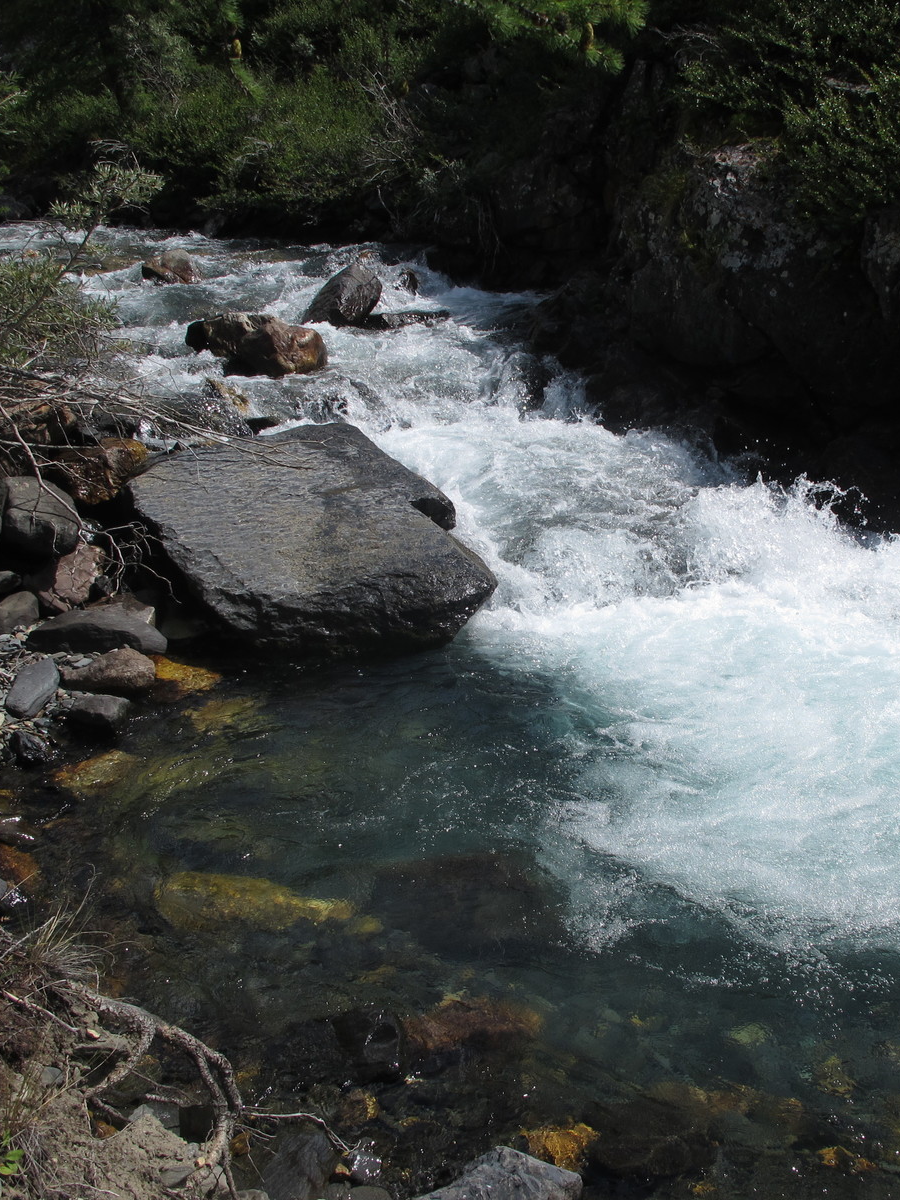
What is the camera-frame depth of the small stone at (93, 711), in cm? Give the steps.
Opposite edges: (65, 706), (127, 718)
Actual size across the line of sight ~ 35.0 cm
Apparent size = sqrt((127 - 65)**2 + (718 - 706)**2) = 63 px
Focal length ~ 1070 px
Depth = focal length * actual size / apparent size = 1070 * 35.0 / 63 = 594.4 cm
